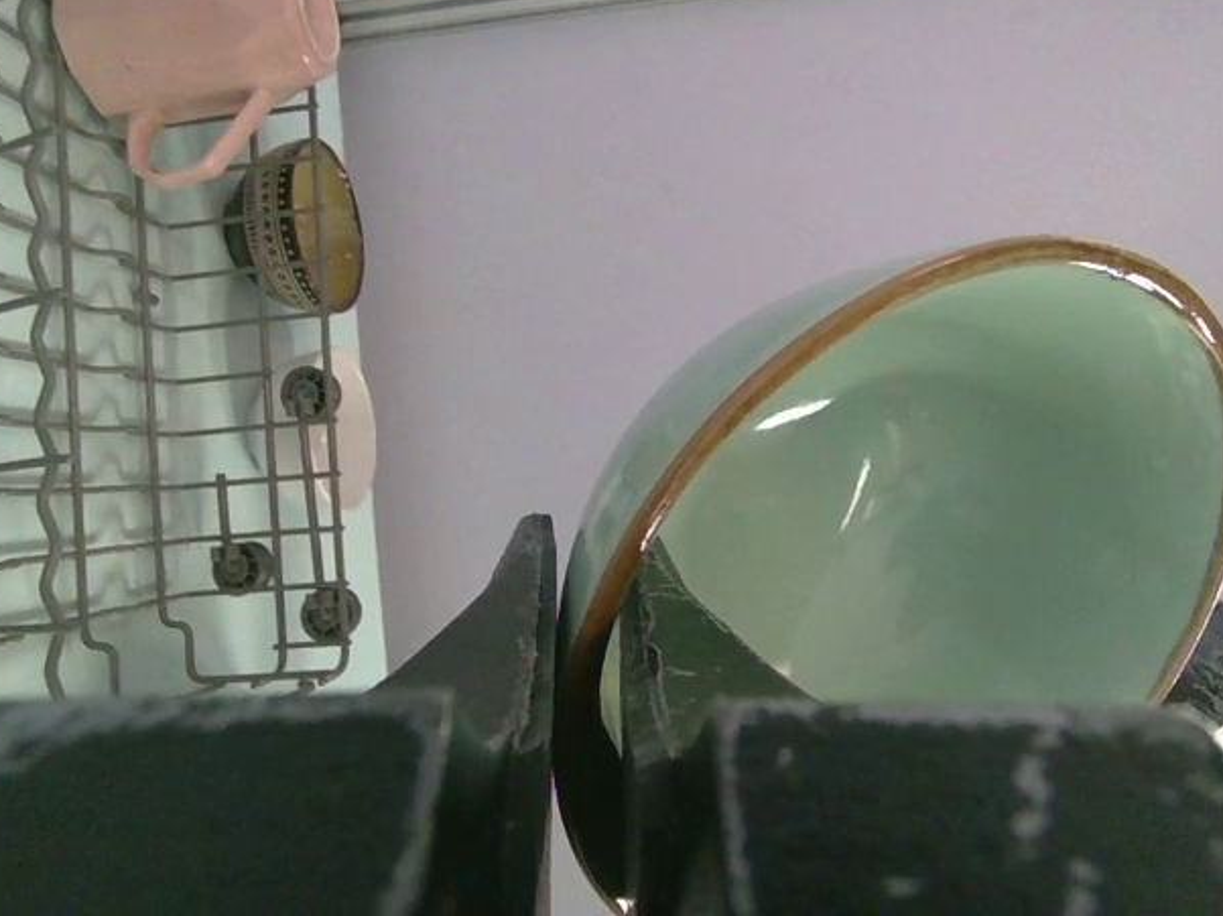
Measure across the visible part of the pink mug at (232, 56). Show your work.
True size ≈ 12.4 cm
Opposite edges: (74, 75), (338, 44)
Size in the image = √((338 − 74)² + (75 − 44)²) = 266 px
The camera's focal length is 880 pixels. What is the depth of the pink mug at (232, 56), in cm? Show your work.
Depth = focal length × true size / size in the image = 880 × 12.4 / 266 = 41.0 cm
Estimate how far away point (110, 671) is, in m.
0.412
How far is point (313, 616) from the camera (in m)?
0.472
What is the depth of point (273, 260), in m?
0.527
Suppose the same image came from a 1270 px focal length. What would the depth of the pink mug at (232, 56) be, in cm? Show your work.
Depth = focal length × true size / size in the image = 1270 × 12.4 / 266 = 59.2 cm
